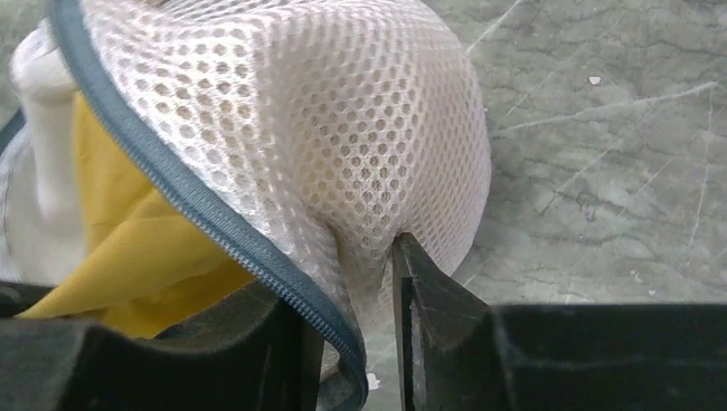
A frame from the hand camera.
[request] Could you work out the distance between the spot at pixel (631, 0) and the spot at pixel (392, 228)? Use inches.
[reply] 6.1 in
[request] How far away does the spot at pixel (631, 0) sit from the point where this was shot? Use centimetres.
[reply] 19.7 cm
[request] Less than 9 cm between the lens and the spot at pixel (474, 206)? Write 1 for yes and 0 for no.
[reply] 0
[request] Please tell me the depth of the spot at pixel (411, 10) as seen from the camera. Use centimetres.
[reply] 14.4 cm
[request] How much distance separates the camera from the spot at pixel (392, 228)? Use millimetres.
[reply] 132 mm
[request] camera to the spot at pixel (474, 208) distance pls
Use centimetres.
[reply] 17.3 cm
